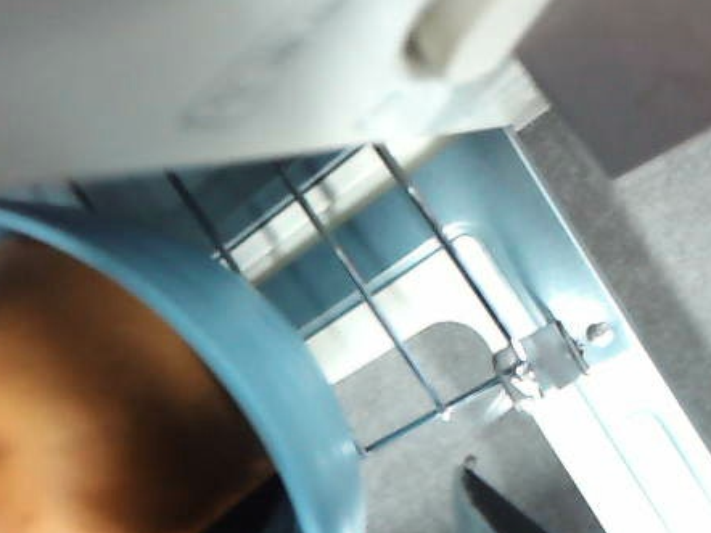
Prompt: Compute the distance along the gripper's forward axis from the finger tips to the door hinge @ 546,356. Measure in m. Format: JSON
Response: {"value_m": 0.051}

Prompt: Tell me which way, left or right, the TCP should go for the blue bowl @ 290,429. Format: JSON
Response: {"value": "left"}

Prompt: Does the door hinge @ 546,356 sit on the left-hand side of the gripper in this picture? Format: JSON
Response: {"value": false}

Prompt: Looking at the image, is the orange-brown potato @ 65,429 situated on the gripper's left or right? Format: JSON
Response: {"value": "left"}

